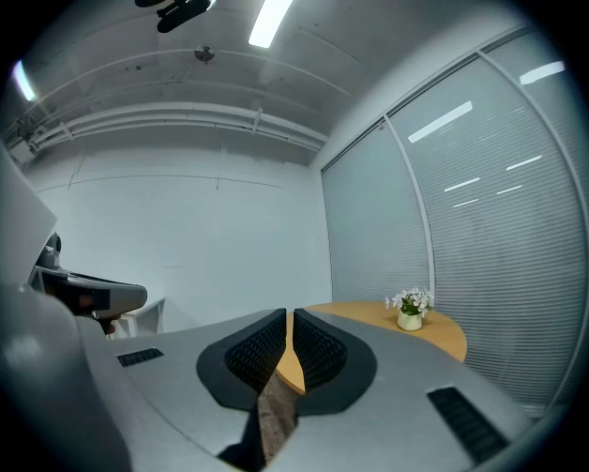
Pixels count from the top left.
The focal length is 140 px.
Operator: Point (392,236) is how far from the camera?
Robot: 0.97 meters
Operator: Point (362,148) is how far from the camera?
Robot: 1.20 meters
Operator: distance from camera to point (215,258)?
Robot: 1.31 meters
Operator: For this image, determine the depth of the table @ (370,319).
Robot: 0.66 meters
